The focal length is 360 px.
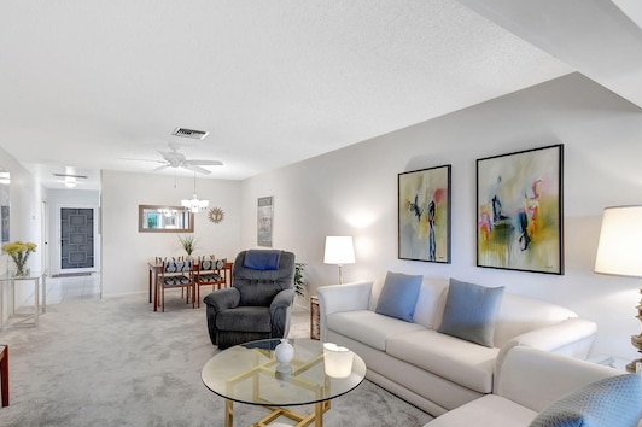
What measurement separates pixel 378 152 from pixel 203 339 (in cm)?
298

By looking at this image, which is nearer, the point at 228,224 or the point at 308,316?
the point at 308,316

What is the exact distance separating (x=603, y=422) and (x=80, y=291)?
8254 mm

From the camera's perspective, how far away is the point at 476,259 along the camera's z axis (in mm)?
3155

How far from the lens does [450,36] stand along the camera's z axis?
78.8 inches

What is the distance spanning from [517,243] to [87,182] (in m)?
8.85

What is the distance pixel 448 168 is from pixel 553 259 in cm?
117

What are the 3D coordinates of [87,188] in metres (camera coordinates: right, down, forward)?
(-6.37, -0.68, 9.46)

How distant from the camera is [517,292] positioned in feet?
9.43

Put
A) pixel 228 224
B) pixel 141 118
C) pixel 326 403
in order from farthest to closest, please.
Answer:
pixel 228 224 → pixel 141 118 → pixel 326 403

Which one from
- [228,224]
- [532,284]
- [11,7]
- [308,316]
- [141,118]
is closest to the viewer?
[11,7]

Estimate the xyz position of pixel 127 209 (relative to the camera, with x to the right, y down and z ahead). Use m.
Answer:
(-3.70, -0.08, 6.65)

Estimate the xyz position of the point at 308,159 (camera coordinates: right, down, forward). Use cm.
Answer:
(-21, -85, 558)

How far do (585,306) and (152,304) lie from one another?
5.80m

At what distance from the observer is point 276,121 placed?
356 centimetres

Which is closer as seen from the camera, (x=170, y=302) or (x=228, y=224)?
(x=170, y=302)

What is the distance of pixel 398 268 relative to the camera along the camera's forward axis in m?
3.92

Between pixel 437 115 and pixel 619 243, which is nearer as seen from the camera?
pixel 619 243

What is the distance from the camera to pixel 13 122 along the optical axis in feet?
11.5

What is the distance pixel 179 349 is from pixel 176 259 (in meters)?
3.29

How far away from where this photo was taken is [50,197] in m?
9.38

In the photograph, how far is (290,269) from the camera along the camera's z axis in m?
4.26

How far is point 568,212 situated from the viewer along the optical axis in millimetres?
2563
